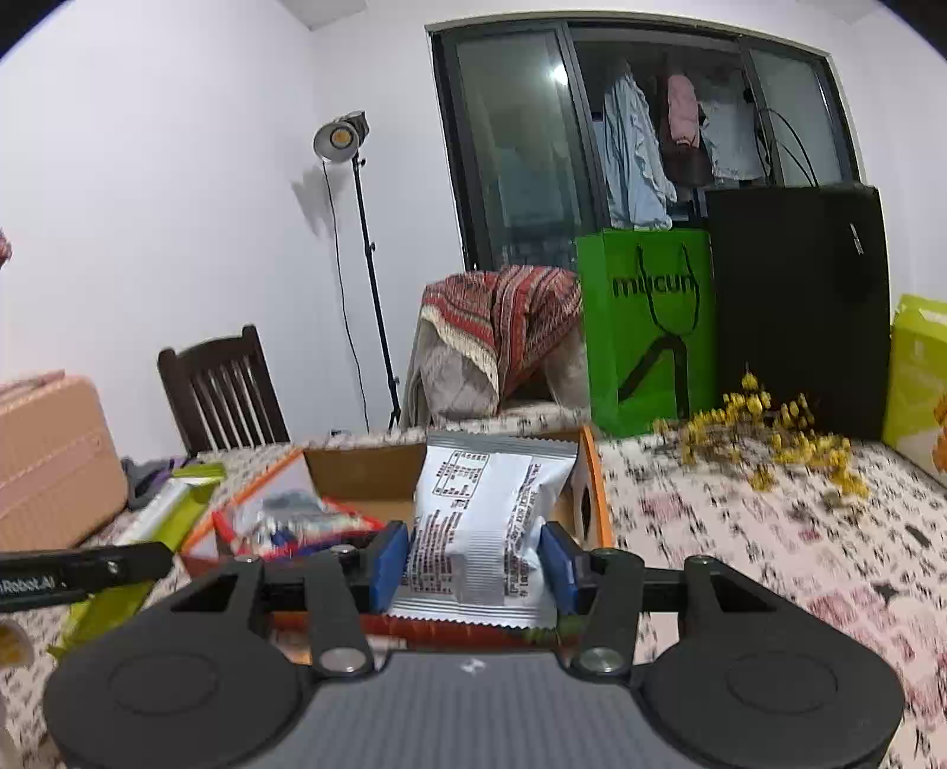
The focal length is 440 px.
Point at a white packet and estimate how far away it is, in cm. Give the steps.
Pixel: (485, 495)
Edge pixels: (471, 622), (494, 436)
Span in the image = √((494 - 471)² + (622 - 436)²) = 187 px
Actual span ≈ 5.7 cm
Distance from the camera = focal length · actual span / span in the image = 440 · 5.7 / 187 = 13.4 cm
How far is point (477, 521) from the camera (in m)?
0.125
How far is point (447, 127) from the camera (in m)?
1.694
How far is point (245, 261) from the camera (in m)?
1.198
